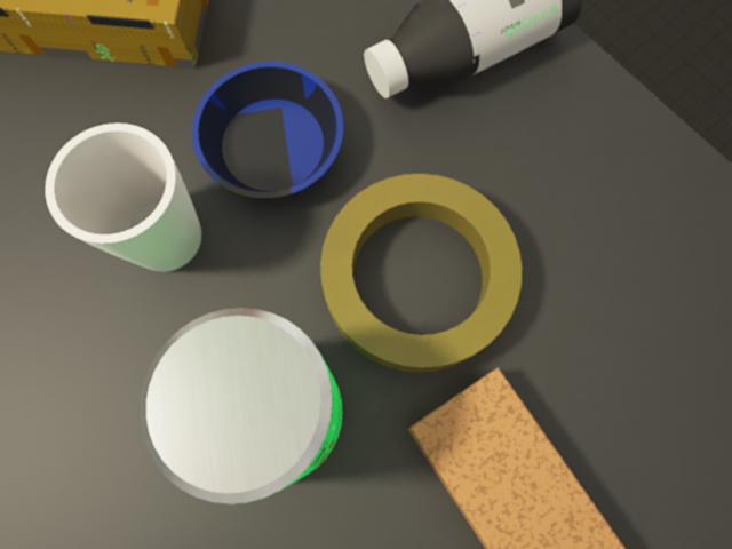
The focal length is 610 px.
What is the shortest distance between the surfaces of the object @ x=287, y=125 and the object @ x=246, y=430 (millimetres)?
81
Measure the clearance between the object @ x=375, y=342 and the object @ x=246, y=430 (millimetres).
20
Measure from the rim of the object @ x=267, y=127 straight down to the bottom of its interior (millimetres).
21
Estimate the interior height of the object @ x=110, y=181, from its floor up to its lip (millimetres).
73
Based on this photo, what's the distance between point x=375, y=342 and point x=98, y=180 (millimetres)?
168
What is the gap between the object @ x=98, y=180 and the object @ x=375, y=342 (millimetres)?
72
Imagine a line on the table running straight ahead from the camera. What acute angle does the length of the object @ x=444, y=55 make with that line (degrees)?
61
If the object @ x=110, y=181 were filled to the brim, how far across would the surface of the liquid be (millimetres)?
53
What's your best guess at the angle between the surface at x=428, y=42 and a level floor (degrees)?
34
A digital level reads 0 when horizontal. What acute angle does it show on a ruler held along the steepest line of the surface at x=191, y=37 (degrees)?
90
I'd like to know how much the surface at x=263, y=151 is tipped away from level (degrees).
0
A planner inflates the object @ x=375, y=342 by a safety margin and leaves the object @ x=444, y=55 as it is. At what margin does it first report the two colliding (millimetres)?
52
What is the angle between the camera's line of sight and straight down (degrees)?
15
